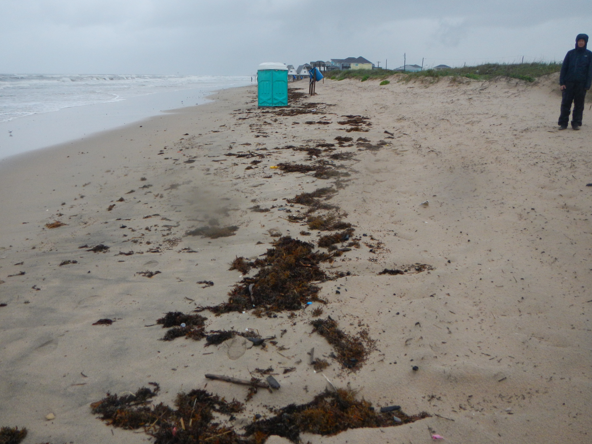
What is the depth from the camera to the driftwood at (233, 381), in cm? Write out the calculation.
Edge pixels: (204, 375), (269, 385)
Physical span across the line of sight ≈ 34.9 cm
Span in the image = √((269 − 204)² + (385 − 375)²) = 66 px
Focal length ≈ 530 px
Depth = focal length × physical span / span in the image = 530 × 34.9 / 66 = 280.3 cm
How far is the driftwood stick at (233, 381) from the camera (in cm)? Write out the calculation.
Edge pixels: (204, 375), (269, 386)
Physical span across the line of sight ≈ 35.0 cm
Span in the image = √((269 − 204)² + (386 − 375)²) = 66 px
Depth = focal length × physical span / span in the image = 530 × 35.0 / 66 = 281.1 cm
